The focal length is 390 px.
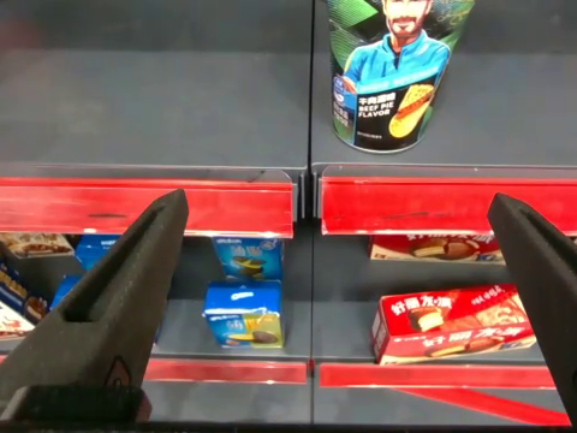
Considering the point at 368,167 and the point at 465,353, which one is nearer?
the point at 368,167

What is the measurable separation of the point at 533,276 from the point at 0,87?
1.284 ft

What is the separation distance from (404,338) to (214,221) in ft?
1.044

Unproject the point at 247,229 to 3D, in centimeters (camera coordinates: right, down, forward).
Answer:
(-2.7, 0.8, 26.5)

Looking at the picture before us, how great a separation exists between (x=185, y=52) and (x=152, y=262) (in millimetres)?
293

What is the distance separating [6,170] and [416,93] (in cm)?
26.7

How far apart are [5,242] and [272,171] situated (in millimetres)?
583

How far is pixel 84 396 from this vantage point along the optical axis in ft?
0.206

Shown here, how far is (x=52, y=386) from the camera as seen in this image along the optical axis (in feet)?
0.207

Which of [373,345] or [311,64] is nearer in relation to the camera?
[311,64]

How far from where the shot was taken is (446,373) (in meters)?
0.546

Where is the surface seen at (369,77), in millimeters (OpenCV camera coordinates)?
(46, -78, 217)

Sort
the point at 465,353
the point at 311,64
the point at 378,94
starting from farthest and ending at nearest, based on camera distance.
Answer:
the point at 465,353
the point at 311,64
the point at 378,94

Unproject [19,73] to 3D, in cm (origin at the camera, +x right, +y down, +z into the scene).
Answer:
(-22.2, -11.8, 33.8)

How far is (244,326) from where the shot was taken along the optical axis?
1.649 feet

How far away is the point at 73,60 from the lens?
344 mm

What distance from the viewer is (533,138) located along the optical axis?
0.839 feet

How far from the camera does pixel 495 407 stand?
74.0 centimetres

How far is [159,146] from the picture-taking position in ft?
0.900

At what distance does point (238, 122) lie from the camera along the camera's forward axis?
0.283 metres

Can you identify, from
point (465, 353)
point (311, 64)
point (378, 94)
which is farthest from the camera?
point (465, 353)

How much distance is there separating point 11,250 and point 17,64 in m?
0.418

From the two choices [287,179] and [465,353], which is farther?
[465,353]
